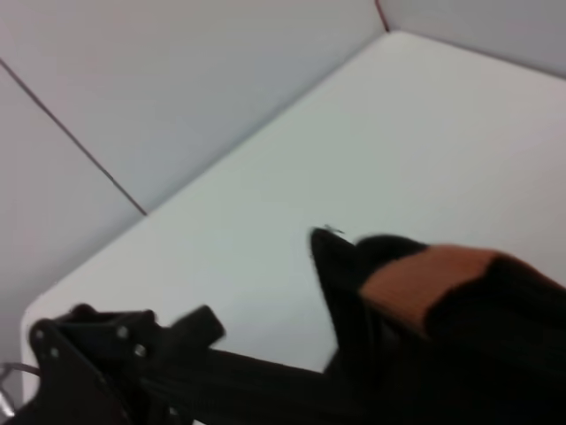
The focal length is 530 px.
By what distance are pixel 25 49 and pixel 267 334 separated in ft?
1.23

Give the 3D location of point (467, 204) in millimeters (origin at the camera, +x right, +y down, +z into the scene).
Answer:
(146, -8, 440)

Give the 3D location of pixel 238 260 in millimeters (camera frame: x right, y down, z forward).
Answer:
(-50, 46, 527)

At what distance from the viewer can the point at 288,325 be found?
0.44 meters

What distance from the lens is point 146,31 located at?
1.914ft

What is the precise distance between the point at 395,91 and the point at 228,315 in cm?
31.1

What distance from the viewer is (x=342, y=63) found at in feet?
2.32

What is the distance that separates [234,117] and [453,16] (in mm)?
278

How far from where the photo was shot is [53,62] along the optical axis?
558 mm

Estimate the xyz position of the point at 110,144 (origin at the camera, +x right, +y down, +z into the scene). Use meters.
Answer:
(-0.207, -0.080, 0.623)

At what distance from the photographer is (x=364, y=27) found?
2.288 feet

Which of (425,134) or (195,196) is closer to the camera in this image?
(425,134)

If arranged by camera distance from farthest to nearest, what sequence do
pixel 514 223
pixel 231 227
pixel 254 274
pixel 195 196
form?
pixel 195 196 → pixel 231 227 → pixel 254 274 → pixel 514 223

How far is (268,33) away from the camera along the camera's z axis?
645 millimetres

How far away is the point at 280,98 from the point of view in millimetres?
692

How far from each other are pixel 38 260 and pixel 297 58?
402mm

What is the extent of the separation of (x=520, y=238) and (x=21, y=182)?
51.2 centimetres

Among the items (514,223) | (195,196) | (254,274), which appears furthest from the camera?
(195,196)

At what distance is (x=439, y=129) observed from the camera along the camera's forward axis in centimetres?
52.2

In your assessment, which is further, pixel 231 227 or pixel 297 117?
pixel 297 117

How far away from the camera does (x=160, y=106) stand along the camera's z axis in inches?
24.73

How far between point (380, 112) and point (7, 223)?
43.8 cm

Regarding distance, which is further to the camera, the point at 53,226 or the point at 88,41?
the point at 53,226
